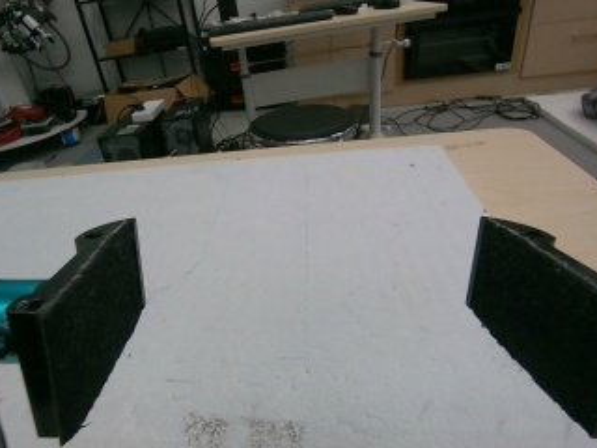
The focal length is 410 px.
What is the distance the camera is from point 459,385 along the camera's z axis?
17.9 centimetres

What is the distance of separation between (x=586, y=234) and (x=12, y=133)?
310.0 cm

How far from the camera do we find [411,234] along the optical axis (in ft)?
0.91

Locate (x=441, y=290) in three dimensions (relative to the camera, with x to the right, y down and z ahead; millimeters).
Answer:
(78, 36, 230)

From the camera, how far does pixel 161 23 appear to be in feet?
10.02

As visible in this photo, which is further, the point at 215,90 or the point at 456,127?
the point at 215,90

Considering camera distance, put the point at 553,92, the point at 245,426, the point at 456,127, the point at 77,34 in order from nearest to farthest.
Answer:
the point at 245,426 → the point at 456,127 → the point at 553,92 → the point at 77,34

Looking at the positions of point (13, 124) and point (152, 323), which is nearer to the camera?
point (152, 323)

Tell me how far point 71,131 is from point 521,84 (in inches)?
115.75

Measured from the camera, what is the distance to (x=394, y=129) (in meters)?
2.29

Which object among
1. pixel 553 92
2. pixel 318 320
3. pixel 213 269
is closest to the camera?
pixel 318 320

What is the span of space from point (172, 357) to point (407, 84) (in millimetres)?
2621

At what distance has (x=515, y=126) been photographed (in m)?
2.15

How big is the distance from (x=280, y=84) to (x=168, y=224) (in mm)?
1627

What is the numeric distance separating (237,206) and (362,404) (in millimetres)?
199

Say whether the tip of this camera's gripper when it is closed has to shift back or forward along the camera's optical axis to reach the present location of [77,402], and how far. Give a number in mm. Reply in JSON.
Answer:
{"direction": "back", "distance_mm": 46}

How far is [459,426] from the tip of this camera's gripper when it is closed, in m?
0.11

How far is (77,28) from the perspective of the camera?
2.91m

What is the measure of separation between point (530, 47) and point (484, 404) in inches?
109.32

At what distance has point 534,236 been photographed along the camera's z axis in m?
0.09

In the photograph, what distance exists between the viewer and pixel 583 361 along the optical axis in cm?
7.3

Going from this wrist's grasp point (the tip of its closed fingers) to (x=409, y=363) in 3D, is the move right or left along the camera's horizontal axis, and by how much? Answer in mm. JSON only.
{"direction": "right", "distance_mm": 52}

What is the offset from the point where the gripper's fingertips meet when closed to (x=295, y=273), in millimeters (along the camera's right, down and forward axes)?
(-1, 24, 139)

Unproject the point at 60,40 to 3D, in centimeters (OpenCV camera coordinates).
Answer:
(-181.4, -140.5, 292.6)

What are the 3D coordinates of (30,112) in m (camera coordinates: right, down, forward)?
(-1.821, -0.757, 2.595)

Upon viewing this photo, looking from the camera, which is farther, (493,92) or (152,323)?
(493,92)

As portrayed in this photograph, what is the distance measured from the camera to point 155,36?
2.88 m
